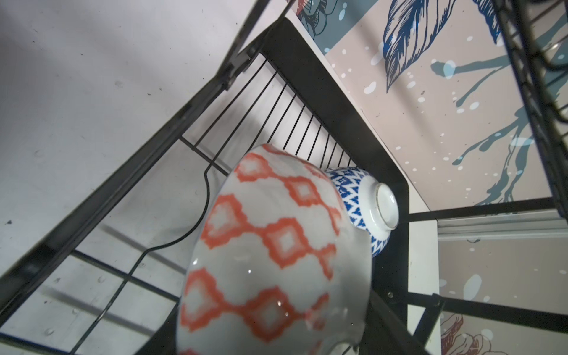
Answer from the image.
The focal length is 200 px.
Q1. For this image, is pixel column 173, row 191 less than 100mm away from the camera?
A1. No

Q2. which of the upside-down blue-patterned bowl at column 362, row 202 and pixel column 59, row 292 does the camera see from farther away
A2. The upside-down blue-patterned bowl at column 362, row 202

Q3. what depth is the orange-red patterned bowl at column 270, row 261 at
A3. 62mm

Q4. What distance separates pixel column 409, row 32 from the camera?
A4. 351mm

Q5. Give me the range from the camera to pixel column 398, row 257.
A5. 256mm

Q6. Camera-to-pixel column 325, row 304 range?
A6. 68mm

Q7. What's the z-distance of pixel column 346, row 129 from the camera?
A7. 281mm

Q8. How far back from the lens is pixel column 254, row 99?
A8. 237mm

